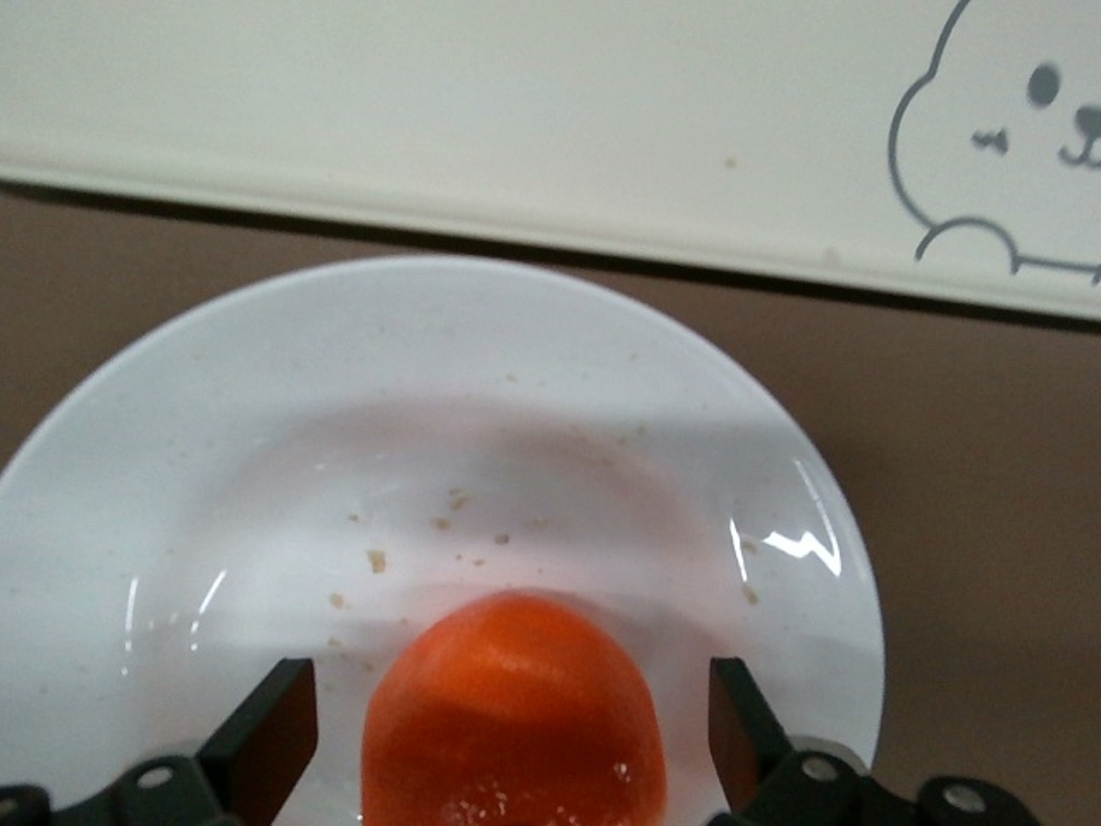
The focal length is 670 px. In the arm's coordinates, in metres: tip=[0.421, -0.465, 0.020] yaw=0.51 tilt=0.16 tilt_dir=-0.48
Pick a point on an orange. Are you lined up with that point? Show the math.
Orange: pixel (510, 716)
Spot straight below the gripper: (513, 672)
Error right in the image ≈ -0.002 m
Error up in the image ≈ 0.003 m
Image right, in the arm's axes = (cos(yaw), sin(yaw)) = (cos(0.51), sin(0.51)) = (0.873, 0.488)
Image up, in the arm's axes = (-sin(yaw), cos(yaw)) = (-0.488, 0.873)
Move = error right × image right + error up × image up = -0.002 × (0.873, 0.488) + 0.003 × (-0.488, 0.873) = (-0.003, 0.002) m
New position = tip + move = (0.421, -0.465) + (-0.003, 0.002) = (0.418, -0.463) m
Length of the move = √((-0.003)² + 0.002²) = 0.004 m
Lined up (within 0.02 m)? 0.004 < 0.02, so yes
